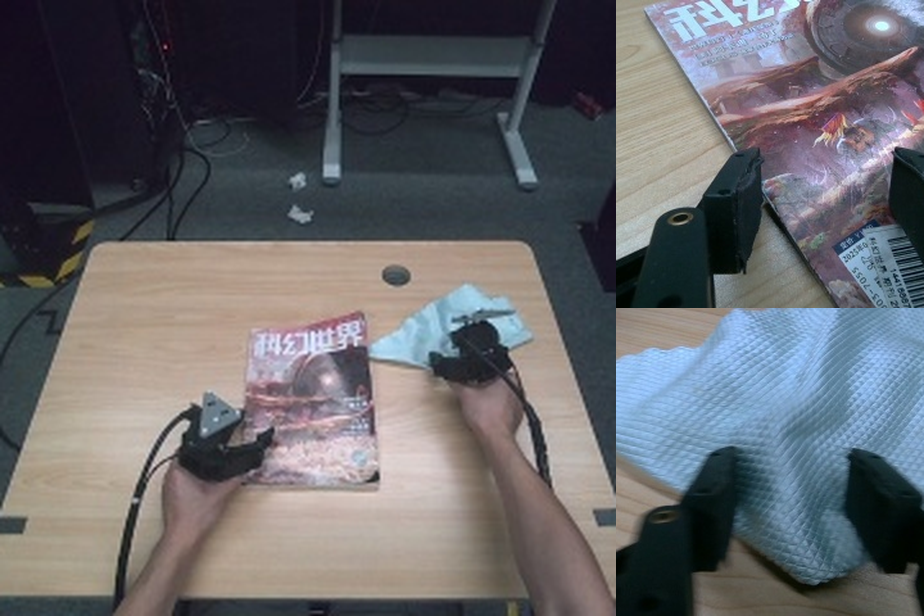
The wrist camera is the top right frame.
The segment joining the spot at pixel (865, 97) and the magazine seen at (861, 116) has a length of 1.5 cm.
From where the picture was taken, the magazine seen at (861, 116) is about 12.3 cm away.
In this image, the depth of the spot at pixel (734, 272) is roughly 7.4 cm.
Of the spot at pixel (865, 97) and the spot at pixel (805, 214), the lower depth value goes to the spot at pixel (805, 214).
